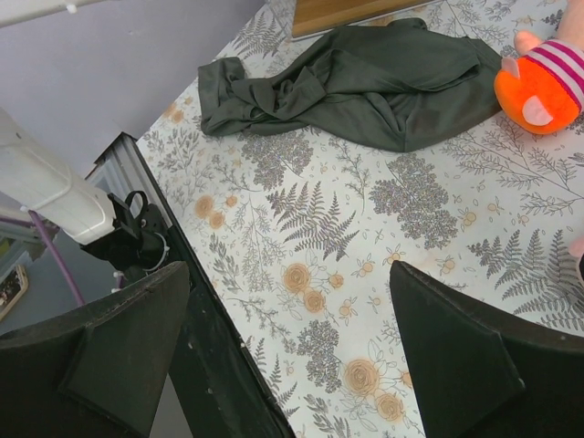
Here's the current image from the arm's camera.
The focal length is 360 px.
The distance from the camera to the point at (36, 297) minus the distance to the point at (309, 170) comes out to 8.6 inches.
The camera is separated from the point at (156, 242) by 22.7 inches.
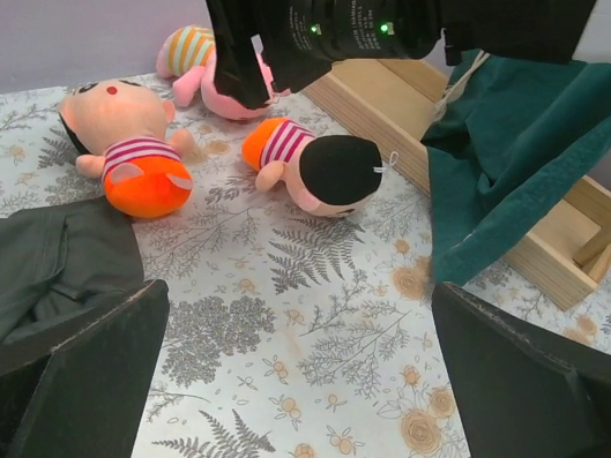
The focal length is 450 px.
The distance from the camera to the point at (119, 65) minus the distance to the point at (148, 450) comes out to 11.9 inches.
The camera is separated from the point at (354, 369) by 17.4 inches.
